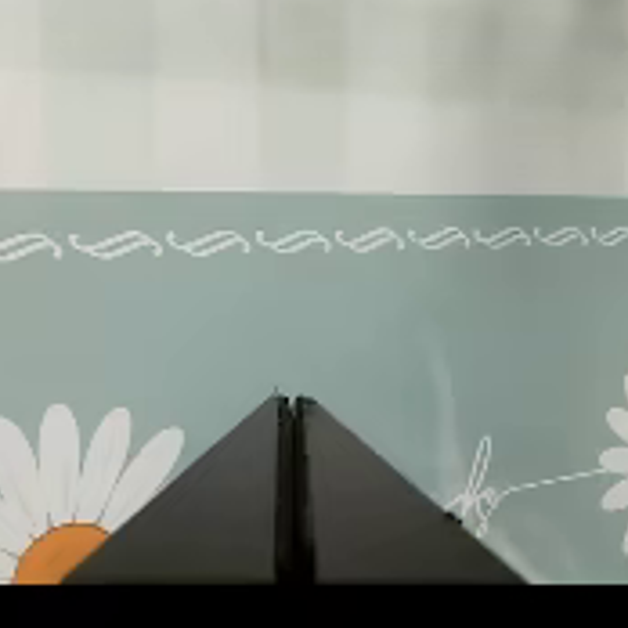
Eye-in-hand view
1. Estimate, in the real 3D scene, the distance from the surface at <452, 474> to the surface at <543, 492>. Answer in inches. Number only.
2.1
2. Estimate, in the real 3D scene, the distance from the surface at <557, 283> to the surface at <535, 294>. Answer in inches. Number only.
0.5
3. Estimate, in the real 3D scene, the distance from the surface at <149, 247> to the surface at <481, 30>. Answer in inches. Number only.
6.8
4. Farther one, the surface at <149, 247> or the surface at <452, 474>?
surface at <452, 474>
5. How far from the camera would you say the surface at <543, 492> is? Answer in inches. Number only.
15.7
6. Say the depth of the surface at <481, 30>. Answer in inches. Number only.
14.3
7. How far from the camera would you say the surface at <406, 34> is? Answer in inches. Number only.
13.6
